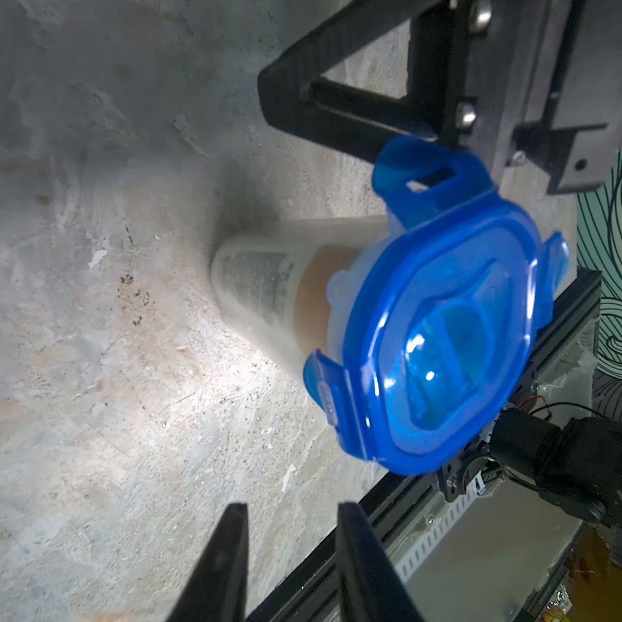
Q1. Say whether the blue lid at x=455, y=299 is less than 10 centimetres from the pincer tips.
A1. Yes.

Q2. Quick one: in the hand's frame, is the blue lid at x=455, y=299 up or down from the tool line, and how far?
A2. 4.6 centimetres up.

